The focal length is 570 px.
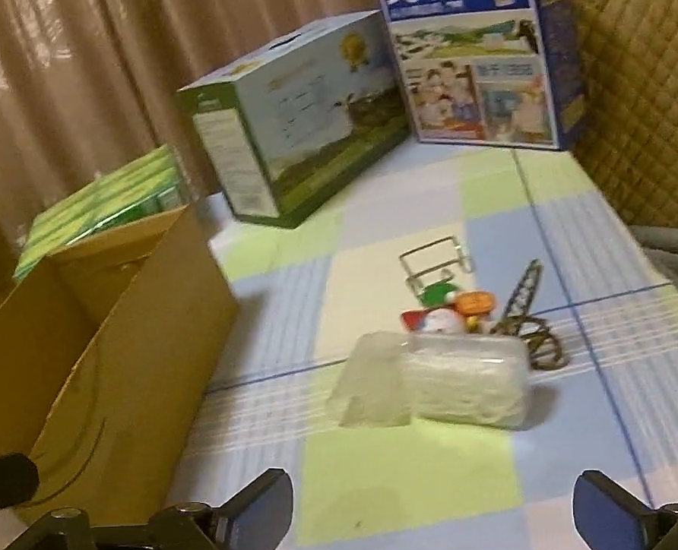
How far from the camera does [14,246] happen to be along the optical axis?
1873 mm

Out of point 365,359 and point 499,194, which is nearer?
point 365,359

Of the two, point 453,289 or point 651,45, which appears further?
point 651,45

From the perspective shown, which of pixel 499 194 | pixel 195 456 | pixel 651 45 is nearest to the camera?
pixel 195 456

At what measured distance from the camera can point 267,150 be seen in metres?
0.659

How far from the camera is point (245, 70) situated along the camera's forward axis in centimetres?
63.4

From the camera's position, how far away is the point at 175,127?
160.9cm

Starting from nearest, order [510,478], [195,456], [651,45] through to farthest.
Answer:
1. [510,478]
2. [195,456]
3. [651,45]

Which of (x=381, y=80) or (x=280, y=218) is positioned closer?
(x=280, y=218)

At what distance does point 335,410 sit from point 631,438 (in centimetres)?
22.0

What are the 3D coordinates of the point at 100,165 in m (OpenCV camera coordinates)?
(-0.797, -0.373, 1.754)

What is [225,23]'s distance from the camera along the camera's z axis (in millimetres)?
1555

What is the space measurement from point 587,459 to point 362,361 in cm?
20.5

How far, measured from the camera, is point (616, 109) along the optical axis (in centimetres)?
71.2

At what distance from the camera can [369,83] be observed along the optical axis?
0.760 metres

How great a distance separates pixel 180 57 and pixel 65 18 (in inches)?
16.61

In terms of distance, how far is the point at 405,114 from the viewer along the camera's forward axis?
32.49 inches

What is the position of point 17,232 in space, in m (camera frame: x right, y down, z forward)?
(-1.202, -0.187, 1.868)

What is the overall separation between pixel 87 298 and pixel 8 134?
1.432m

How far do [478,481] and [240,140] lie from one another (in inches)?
19.10

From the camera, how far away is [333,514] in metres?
0.351

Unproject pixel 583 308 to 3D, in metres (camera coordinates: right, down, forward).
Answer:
(0.195, 0.024, 0.427)

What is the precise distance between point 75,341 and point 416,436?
43.8cm
